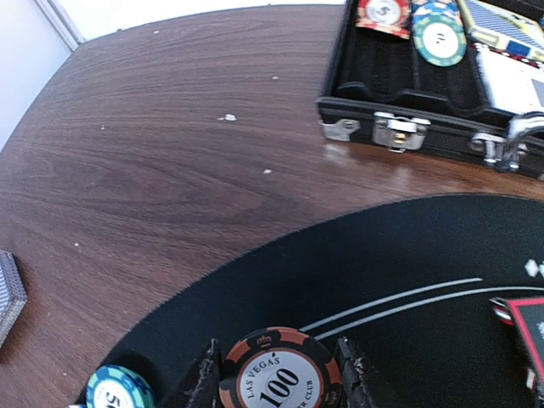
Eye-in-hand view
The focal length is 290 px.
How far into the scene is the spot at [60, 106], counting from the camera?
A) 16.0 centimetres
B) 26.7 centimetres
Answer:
B
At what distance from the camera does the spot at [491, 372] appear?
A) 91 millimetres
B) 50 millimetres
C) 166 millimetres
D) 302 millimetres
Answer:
A
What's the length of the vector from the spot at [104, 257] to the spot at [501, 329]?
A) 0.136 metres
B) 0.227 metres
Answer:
B
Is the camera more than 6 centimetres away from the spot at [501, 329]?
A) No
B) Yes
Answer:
B
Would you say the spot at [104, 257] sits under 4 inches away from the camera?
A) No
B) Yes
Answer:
A
